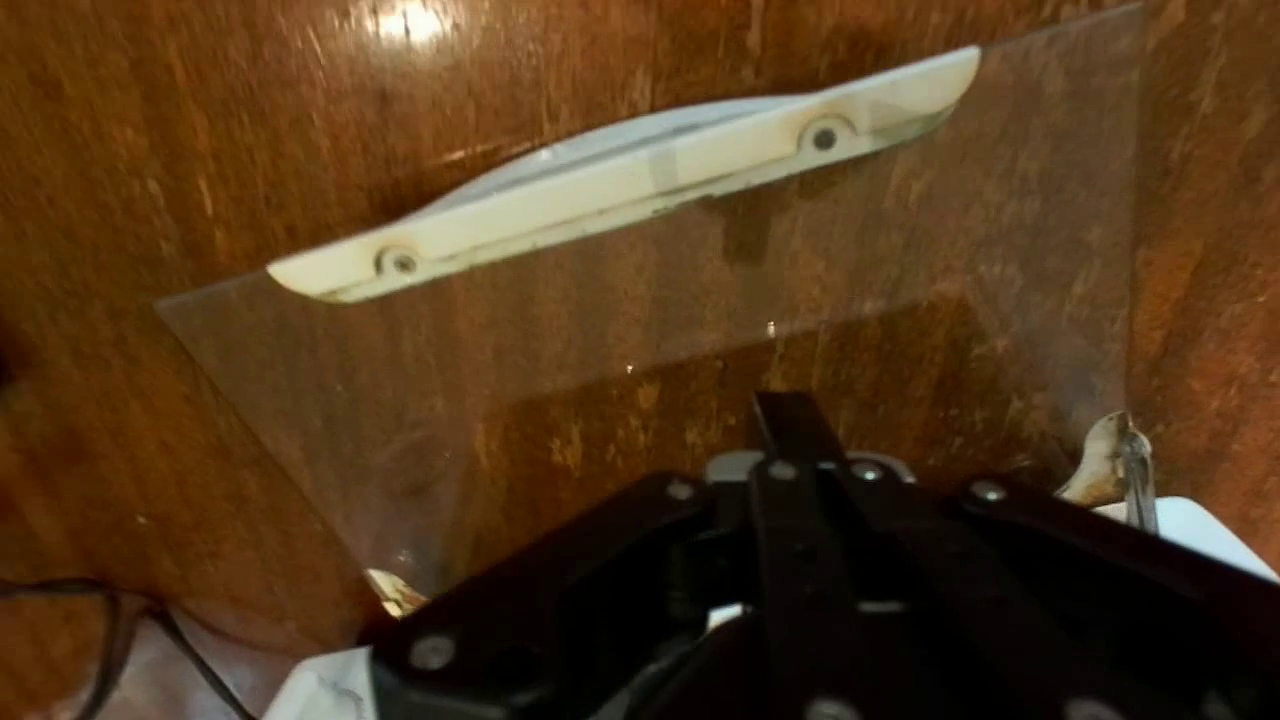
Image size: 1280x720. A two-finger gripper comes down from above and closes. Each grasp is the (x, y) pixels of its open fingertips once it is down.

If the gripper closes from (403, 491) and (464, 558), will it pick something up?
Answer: No

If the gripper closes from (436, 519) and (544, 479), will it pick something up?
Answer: No

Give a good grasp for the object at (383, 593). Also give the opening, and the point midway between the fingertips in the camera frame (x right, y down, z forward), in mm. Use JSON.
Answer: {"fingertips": [[353, 563], [449, 523]], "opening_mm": 51, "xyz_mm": [-101, 75, 303]}

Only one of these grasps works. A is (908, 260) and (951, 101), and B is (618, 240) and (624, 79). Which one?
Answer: B

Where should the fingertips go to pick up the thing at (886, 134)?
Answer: [[582, 100], [628, 233]]

